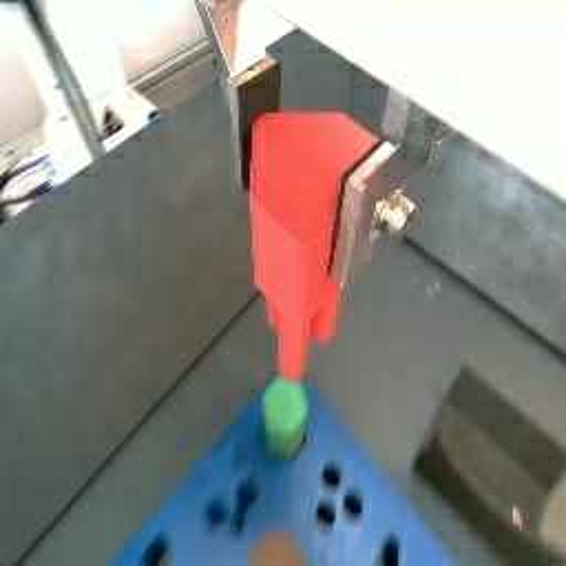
- What is the true 3D distance from the spot at x=337, y=177 to the spot at x=58, y=277?
- Just about 0.328 m.
- Is the spot at x=363, y=186 at less than 0.2 m from the camera?
- yes
- distance from camera to the spot at x=96, y=425?
- The depth is 0.370 m.
- Need the farther of the spot at x=60, y=107 and the spot at x=337, y=177 from the camera.
- The spot at x=60, y=107 is more distant.
- Camera distance of the spot at x=58, y=277?
- Its depth is about 0.349 m.
- farther from camera: the spot at x=275, y=436 or the spot at x=463, y=242?
- Looks like the spot at x=463, y=242.
- The spot at x=60, y=107 is how far from the spot at x=363, y=186?
- About 0.486 m apart.
